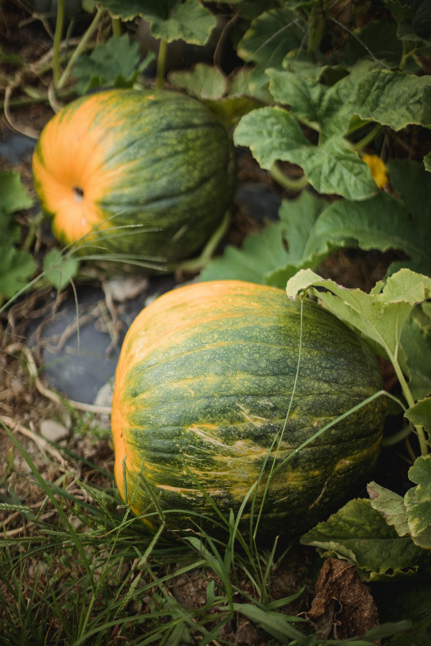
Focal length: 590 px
Q: Give me the direct distance from the point at 225,477 to the wilted brown leaf near 342,602. [cm] Use a full sentence.
A: The distance separating the point at 225,477 and the wilted brown leaf near 342,602 is roughly 16.1cm.
Q: between the green stem near 81,47 and the large green leaf near 297,150 which is further from camera
Use a full sentence.
A: Seen from the camera, of the green stem near 81,47 and the large green leaf near 297,150 the further one is the green stem.
Q: Checking: how far is the small stone near 127,287 from my camera right now? [cm] Use a full sentence.
A: The small stone near 127,287 sits 81.8cm from the camera.
Q: Which is the far one, the point at 225,477 or the twig near 55,395? Use a full sentence.
A: Of the point at 225,477 and the twig near 55,395, the one farther from the camera is the twig near 55,395.
